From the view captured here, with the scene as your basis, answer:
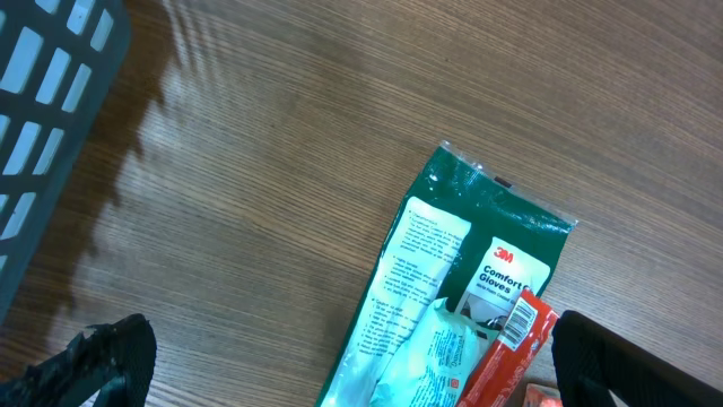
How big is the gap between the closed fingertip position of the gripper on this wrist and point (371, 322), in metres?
0.17

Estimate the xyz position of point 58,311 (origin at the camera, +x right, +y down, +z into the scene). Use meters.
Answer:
(-0.202, 0.071, 0.241)

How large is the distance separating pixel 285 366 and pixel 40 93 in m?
0.22

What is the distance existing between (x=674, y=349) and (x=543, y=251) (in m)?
0.17

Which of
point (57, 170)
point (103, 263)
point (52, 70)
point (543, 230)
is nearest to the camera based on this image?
point (52, 70)

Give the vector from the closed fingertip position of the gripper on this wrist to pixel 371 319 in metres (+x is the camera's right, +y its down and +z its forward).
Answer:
(0.007, 0.047, 0.161)

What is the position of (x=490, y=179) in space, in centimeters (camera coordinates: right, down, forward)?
(9.7, -1.9, 27.8)

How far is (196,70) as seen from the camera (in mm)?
253

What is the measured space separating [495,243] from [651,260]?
0.16m

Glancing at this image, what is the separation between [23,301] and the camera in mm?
237

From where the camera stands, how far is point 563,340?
3.29 inches

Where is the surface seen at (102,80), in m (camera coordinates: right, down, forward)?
(-0.165, -0.078, 0.230)

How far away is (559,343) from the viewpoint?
85 mm

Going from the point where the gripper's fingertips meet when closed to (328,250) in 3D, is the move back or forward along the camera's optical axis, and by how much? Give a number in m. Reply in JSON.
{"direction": "forward", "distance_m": 0.174}

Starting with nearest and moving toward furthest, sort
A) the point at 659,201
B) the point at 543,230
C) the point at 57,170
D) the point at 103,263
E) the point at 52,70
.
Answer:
the point at 52,70 < the point at 57,170 < the point at 103,263 < the point at 543,230 < the point at 659,201

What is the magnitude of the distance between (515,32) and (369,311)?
0.807 ft

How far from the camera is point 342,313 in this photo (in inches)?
10.71

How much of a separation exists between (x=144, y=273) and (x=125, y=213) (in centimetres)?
4.2

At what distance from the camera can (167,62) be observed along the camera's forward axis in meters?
0.25

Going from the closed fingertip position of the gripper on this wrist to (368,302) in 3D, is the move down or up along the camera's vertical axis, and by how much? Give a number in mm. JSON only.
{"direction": "down", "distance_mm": 35}

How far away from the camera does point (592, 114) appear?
30.5 cm

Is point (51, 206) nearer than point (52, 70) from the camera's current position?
No

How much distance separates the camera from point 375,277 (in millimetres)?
260

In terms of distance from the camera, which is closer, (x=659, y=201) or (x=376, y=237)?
(x=376, y=237)

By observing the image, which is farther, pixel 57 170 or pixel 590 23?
pixel 590 23

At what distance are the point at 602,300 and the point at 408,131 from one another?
219mm

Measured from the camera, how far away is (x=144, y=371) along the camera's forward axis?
0.290 feet
